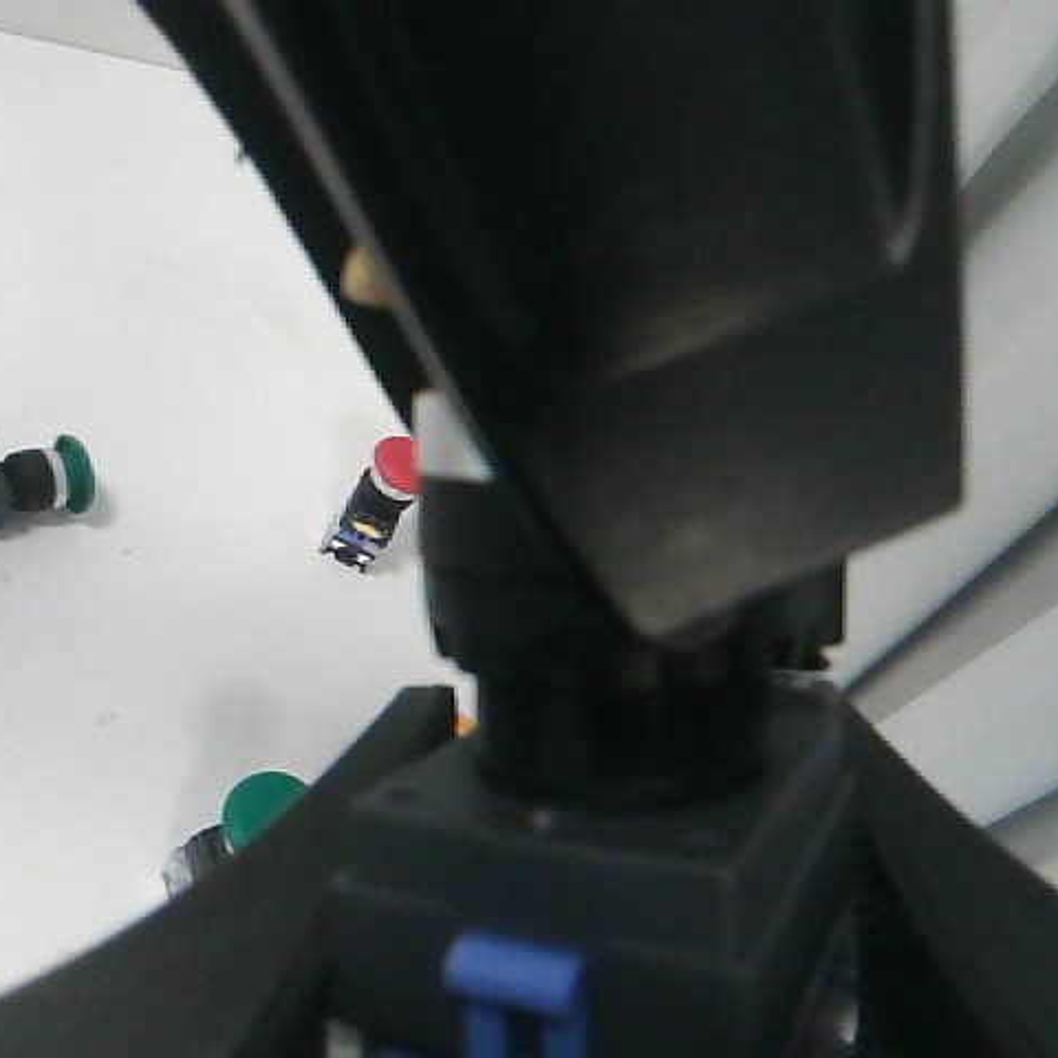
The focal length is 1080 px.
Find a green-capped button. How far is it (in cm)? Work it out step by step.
Position in the image: (261, 794)
Edge pixels: (225, 833), (284, 774)
Size in pixels = sqrt((284 - 225)^2 + (833 - 774)^2) = 83 px
Physical size: about 3.0 cm
Distance = focal length * physical size / size in pixels = 1080 * 3.0 / 83 = 39.0 cm
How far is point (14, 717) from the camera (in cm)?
45.6
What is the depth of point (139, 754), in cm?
47.7
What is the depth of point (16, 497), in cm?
49.4
